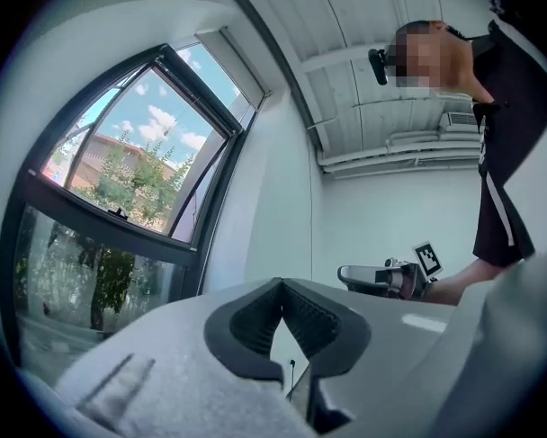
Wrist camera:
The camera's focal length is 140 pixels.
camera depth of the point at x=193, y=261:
54.3 cm
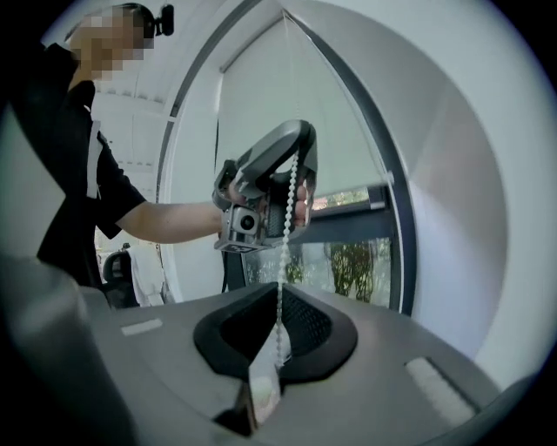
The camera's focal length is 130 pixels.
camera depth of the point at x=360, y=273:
29.6 cm
